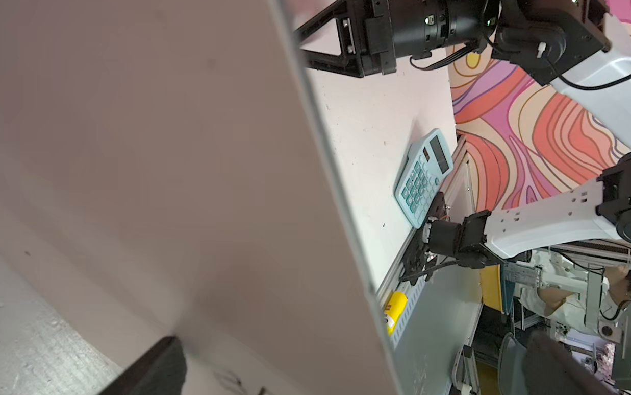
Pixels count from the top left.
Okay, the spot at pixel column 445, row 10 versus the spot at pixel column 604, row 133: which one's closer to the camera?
spot at pixel column 445, row 10
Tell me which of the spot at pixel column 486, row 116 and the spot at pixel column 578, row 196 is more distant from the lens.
spot at pixel column 486, row 116
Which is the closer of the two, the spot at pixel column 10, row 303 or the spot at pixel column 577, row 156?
spot at pixel column 10, row 303
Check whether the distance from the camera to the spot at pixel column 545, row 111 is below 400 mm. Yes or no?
No
